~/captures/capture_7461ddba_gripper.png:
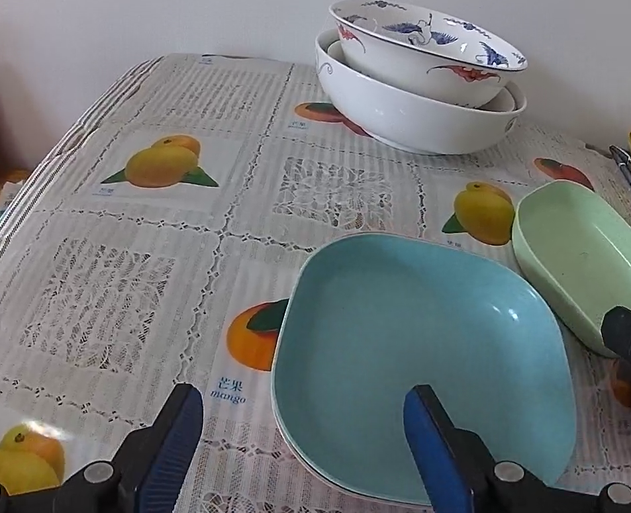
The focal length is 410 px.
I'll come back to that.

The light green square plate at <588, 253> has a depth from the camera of 29cm.
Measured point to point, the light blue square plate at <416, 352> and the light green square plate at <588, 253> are 20cm apart.
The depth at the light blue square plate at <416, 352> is 20cm.
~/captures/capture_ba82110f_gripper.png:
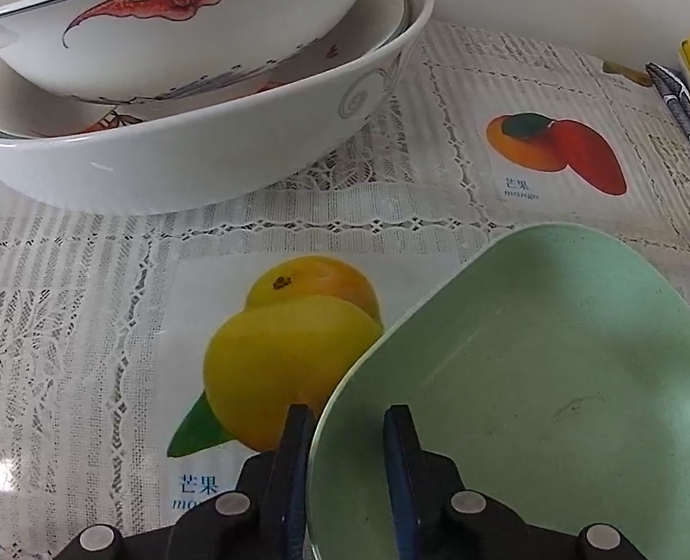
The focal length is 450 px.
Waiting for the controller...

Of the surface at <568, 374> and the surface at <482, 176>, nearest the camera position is the surface at <568, 374>.
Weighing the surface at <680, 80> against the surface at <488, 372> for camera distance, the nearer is the surface at <488, 372>.
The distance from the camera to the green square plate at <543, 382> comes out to 14cm.
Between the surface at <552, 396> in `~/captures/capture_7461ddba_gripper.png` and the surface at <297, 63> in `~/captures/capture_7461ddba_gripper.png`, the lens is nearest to the surface at <552, 396> in `~/captures/capture_7461ddba_gripper.png`.
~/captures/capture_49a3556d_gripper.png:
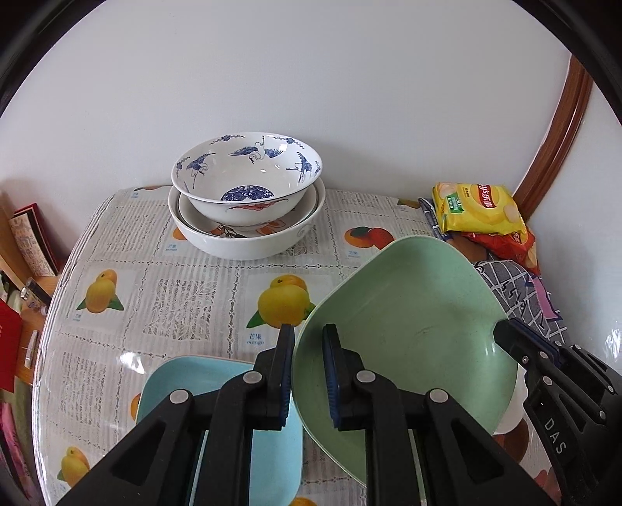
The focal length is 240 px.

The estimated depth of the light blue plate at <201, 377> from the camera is 19cm.
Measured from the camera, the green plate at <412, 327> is 14cm away.
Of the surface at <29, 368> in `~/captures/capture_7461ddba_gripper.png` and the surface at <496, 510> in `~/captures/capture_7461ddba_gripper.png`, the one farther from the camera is the surface at <29, 368> in `~/captures/capture_7461ddba_gripper.png`.
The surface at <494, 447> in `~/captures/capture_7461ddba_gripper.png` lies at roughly 17cm from the camera.
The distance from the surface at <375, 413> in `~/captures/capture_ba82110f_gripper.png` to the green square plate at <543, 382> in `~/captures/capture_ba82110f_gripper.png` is 6cm.
